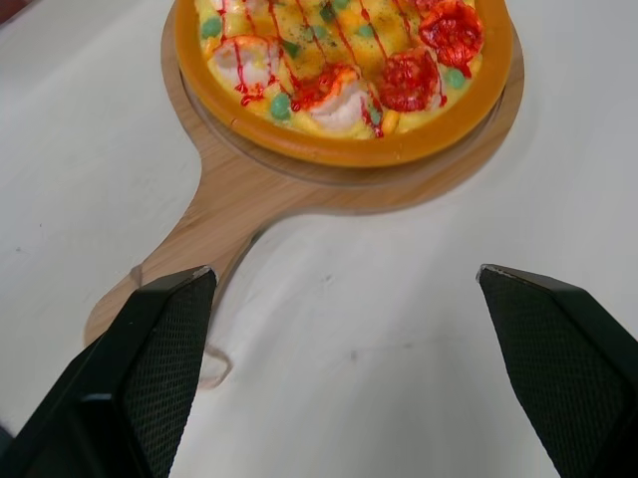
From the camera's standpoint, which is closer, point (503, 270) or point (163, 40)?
point (503, 270)

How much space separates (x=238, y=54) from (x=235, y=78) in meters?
0.011

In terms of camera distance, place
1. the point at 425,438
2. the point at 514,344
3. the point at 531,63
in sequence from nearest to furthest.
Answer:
the point at 514,344 < the point at 425,438 < the point at 531,63

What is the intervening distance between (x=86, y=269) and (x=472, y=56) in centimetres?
20.0

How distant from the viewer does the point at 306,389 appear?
6.36 inches

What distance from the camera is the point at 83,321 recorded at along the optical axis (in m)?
0.165

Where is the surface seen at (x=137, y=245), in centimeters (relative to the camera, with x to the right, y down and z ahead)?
(-8.1, 0.2, 17.4)

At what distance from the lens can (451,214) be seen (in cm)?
18.9

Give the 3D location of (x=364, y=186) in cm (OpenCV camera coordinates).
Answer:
(2.1, -2.5, 18.0)

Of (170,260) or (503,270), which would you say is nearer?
(503,270)

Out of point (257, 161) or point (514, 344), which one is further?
point (257, 161)

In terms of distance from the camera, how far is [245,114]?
0.168 meters

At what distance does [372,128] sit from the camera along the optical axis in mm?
168

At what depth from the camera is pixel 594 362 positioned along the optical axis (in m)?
0.062

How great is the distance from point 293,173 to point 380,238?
0.164ft

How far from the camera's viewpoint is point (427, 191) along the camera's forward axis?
0.609 feet

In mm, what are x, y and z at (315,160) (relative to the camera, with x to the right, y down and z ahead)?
(-1, -34, 164)

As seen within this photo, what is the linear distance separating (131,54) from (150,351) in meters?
0.205

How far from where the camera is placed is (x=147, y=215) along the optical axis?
179 millimetres

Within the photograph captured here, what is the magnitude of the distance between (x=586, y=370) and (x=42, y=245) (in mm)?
203

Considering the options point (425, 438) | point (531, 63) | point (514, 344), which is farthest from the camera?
point (531, 63)

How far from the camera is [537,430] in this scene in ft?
0.253

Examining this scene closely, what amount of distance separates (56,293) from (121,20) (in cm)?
15.9
